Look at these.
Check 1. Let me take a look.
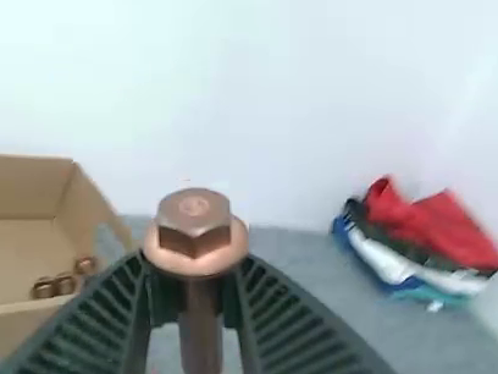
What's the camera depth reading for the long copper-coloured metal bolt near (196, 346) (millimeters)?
around 130 millimetres
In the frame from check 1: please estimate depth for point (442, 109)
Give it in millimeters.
around 820 millimetres
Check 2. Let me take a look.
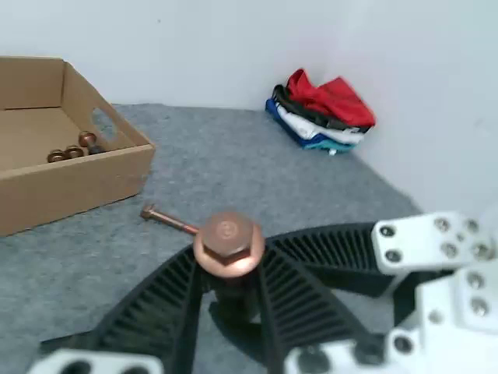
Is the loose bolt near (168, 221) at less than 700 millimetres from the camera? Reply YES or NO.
YES
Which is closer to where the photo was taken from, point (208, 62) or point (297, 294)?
point (297, 294)
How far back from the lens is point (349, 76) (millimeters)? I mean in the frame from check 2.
around 782 millimetres
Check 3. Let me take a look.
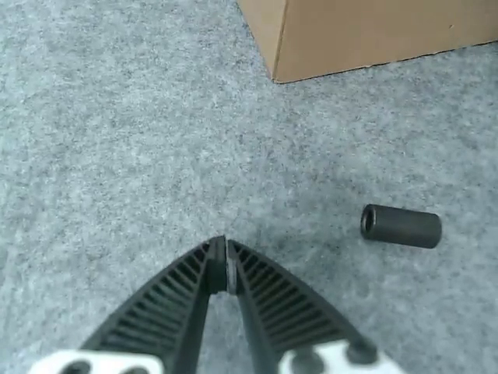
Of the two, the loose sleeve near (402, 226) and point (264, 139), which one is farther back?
point (264, 139)
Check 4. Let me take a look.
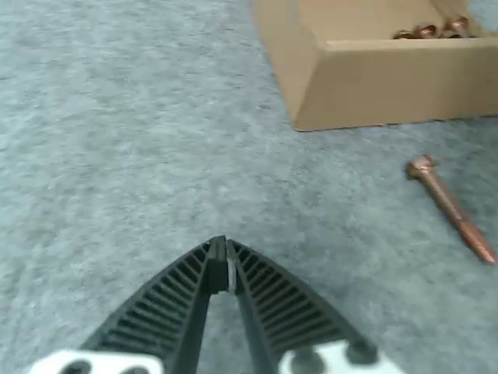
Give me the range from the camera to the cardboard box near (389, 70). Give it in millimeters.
around 207 millimetres
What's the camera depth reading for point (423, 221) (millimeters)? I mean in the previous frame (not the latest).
around 172 millimetres
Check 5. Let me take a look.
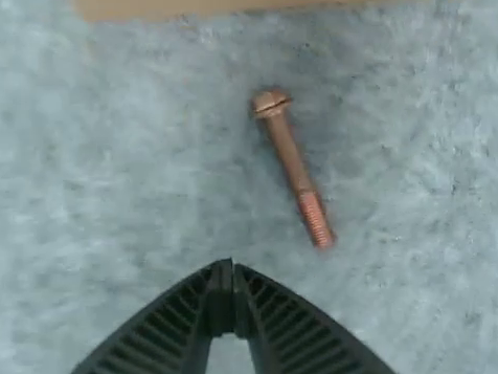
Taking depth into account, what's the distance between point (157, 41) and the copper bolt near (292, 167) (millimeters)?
around 79 millimetres
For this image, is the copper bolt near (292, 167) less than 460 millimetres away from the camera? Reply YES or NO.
YES
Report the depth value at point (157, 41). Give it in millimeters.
around 205 millimetres
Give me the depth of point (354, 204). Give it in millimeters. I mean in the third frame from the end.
around 190 millimetres
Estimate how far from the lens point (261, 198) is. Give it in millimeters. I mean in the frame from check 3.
around 188 millimetres
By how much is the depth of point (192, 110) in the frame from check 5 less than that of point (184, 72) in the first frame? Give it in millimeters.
362 millimetres
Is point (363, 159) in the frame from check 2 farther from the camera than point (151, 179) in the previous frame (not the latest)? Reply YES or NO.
YES
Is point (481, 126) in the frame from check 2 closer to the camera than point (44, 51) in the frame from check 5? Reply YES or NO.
NO
